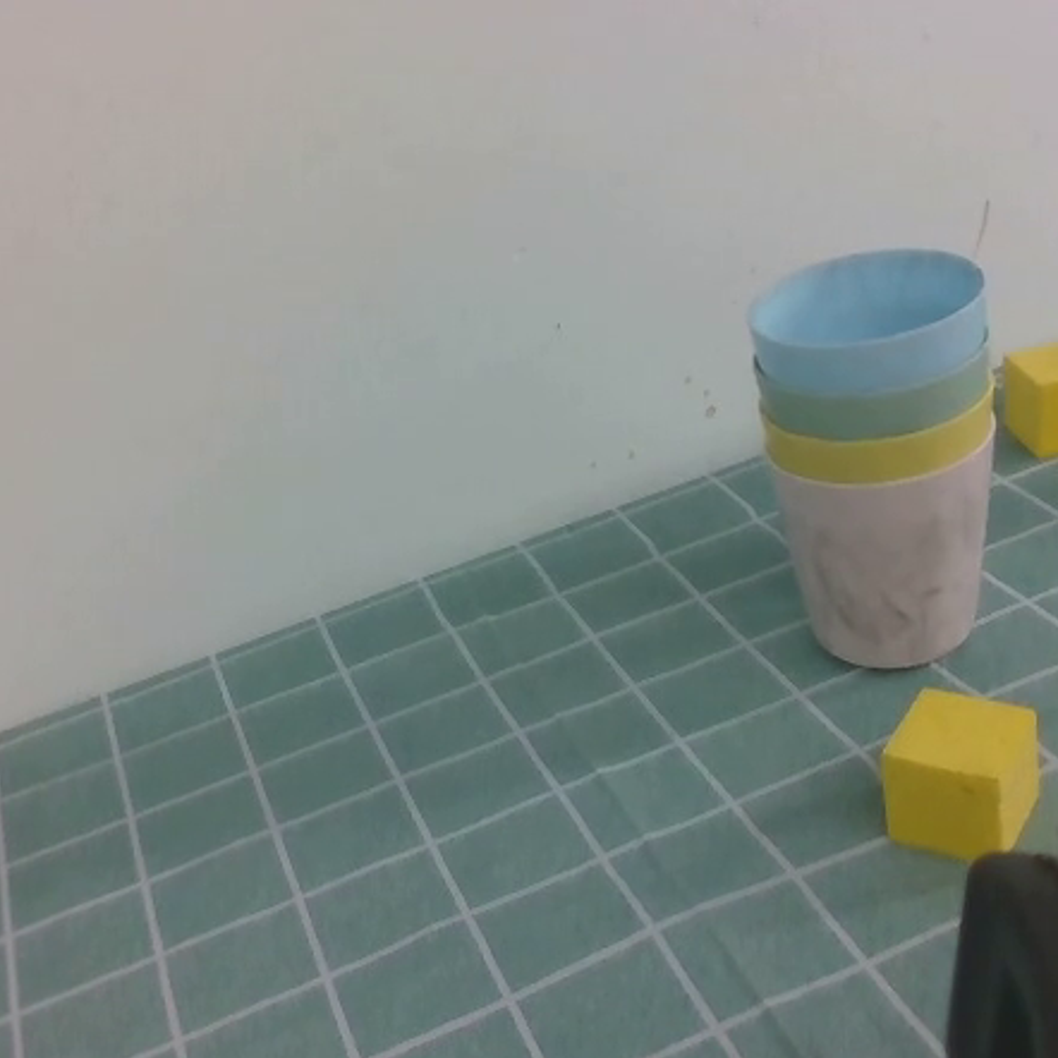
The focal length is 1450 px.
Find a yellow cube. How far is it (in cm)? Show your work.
Location: (961, 769)
Edge pixels: (943, 852), (976, 697)
Span in the image = sqrt((976 - 943)**2 + (852 - 697)**2) = 158 px
Real span ~ 4.9 cm
Depth = focal length * real span / span in the image = 1450 * 4.9 / 158 = 45.0 cm
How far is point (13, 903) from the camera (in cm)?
53.2
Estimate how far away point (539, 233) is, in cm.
61.2
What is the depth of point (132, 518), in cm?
60.9
